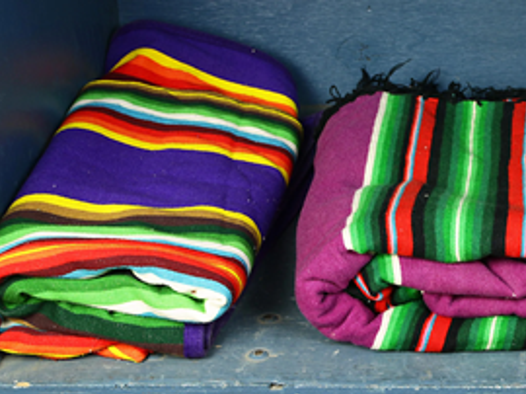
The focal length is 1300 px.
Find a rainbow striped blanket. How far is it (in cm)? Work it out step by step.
Location: (143, 201)
Edge pixels: (26, 354), (260, 53)
Size in pixels = √((260 - 26)² + (354 - 53)²) = 381 px
Actual size ≈ 49.4 cm
Depth = focal length × actual size / size in pixels = 1300 × 49.4 / 381 = 168.6 cm
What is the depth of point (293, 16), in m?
2.05
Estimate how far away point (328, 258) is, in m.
1.55
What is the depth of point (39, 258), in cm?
156.4
